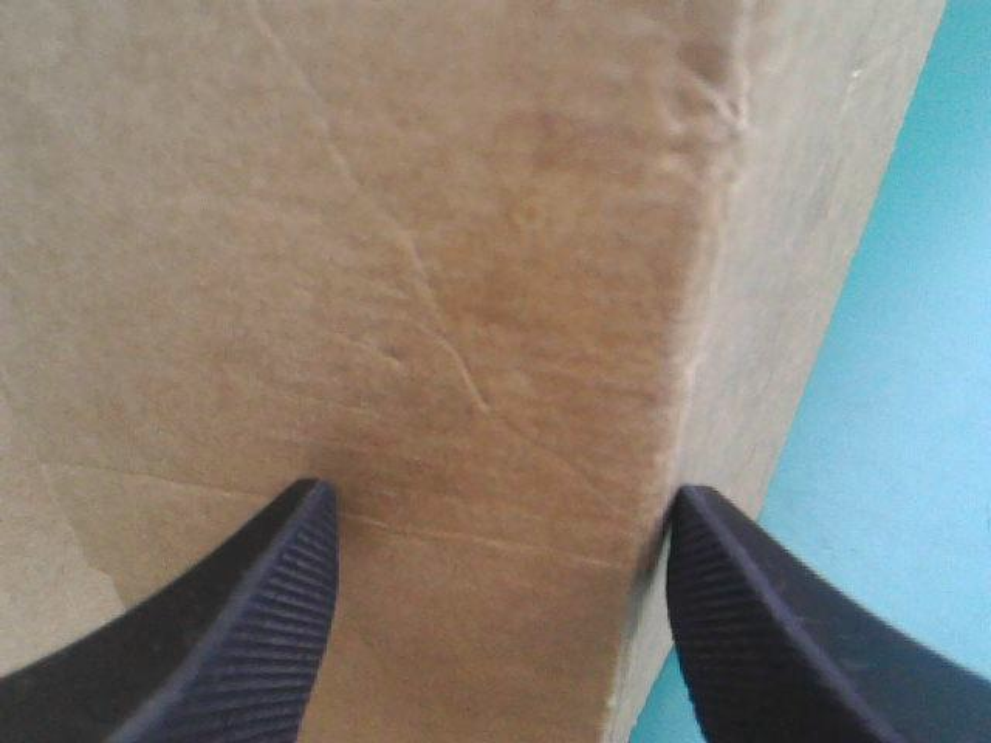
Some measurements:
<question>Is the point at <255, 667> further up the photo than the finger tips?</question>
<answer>no</answer>
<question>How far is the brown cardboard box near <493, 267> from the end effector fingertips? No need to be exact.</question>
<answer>5 cm</answer>
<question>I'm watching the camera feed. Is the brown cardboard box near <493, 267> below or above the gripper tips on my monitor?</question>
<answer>above</answer>
